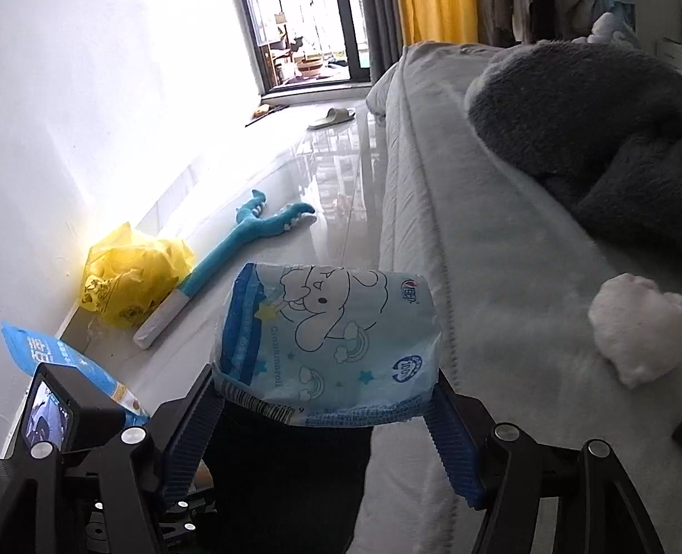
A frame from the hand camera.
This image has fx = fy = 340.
The z-distance from the camera to the teal dinosaur-headed grabber toy at (232, 246) is 95.2 cm.
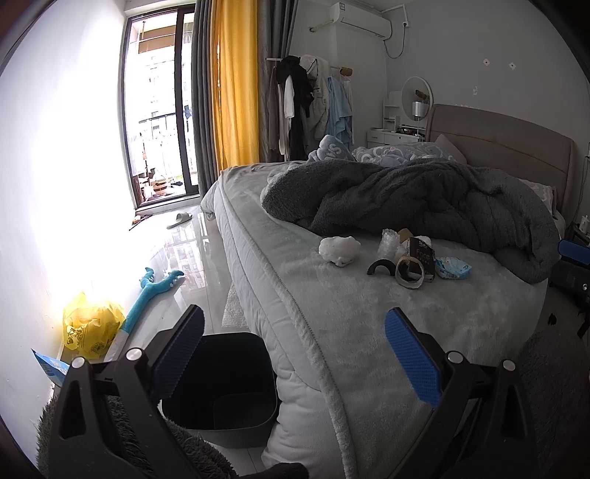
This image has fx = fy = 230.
The z-distance from the camera to the dark bin at (225, 387) is 52.8 cm.
